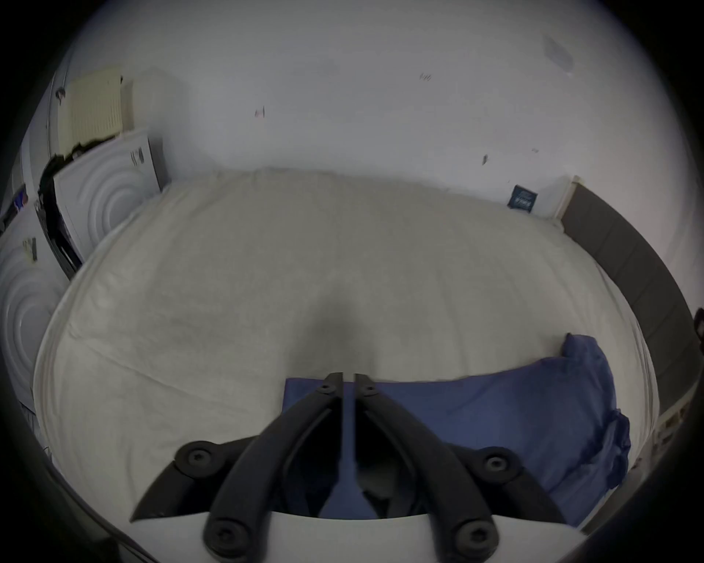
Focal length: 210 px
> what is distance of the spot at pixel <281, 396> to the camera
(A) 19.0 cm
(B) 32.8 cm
(A)
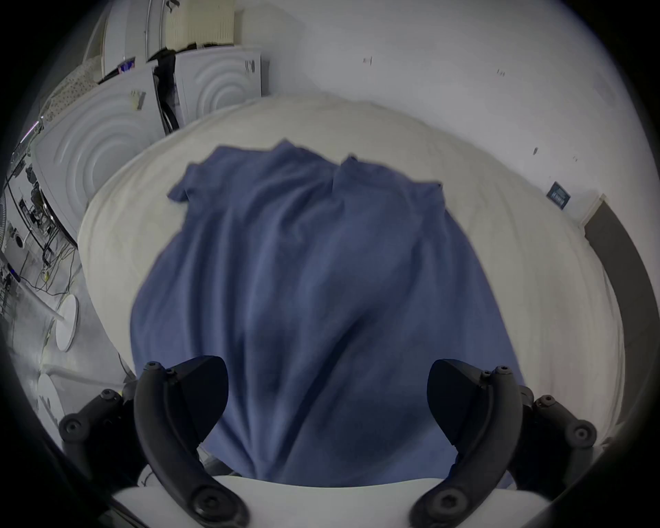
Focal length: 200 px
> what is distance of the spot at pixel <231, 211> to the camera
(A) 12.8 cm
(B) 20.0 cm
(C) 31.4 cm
(B)
